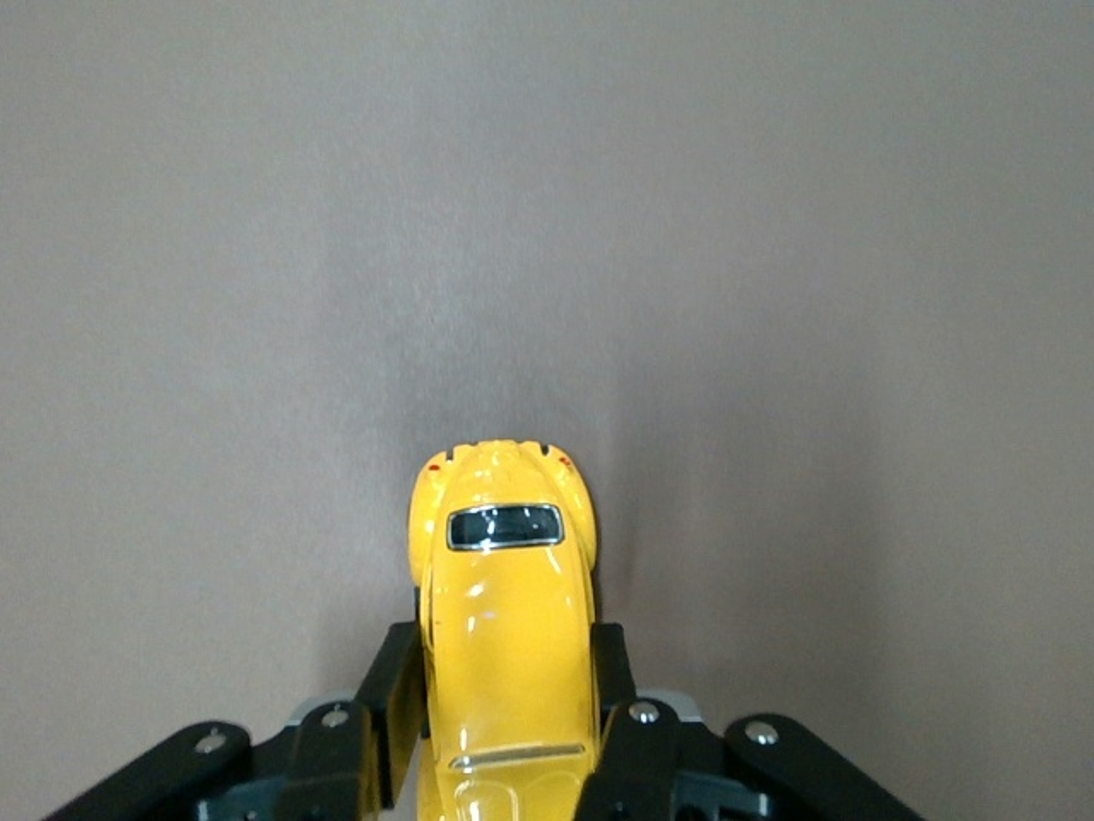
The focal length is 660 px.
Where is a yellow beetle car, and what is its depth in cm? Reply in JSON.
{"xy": [503, 525], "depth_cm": 14.9}
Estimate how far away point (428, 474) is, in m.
0.158
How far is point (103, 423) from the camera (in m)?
0.181
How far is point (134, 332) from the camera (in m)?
0.183
